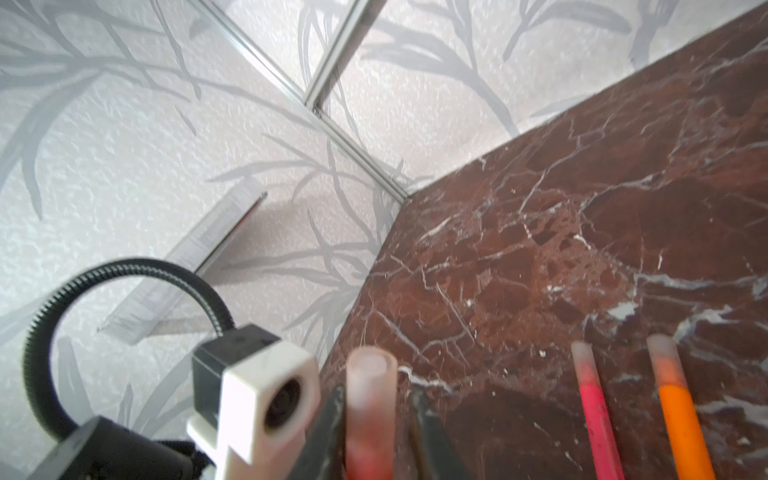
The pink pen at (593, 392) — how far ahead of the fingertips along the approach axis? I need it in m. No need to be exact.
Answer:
It's 0.08 m.
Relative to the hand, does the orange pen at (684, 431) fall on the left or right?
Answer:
Right!
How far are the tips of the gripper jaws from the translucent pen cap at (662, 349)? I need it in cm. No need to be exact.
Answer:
It measures 24 cm.
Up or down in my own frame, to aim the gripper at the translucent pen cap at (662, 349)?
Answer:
In the gripper's frame, pointing straight at the translucent pen cap at (662, 349) requires the gripper to move down.
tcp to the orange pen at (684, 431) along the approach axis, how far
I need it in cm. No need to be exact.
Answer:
4 cm along the approach axis.
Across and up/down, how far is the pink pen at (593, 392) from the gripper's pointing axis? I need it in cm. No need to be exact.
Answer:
To center the pink pen at (593, 392) on the tool axis, the gripper moves 18 cm to the right and 11 cm down.
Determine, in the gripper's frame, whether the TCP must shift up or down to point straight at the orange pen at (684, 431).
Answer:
For pointing at the orange pen at (684, 431), the required vertical shift in the end effector's frame is down.
